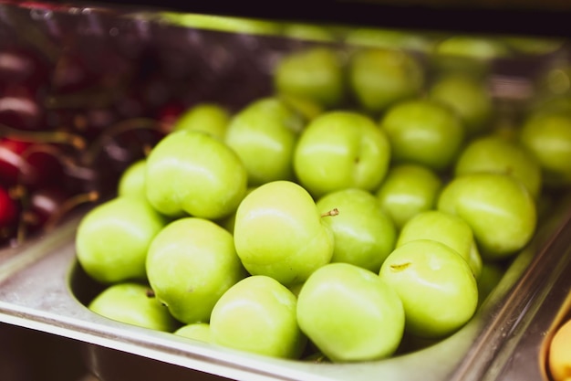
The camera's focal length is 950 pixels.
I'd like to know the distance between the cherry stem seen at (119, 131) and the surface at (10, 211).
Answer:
73 millimetres.
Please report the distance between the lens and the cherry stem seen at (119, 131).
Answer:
432 millimetres.
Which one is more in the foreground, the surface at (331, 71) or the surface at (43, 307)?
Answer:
The surface at (43, 307).
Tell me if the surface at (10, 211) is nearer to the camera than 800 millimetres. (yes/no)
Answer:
Yes.
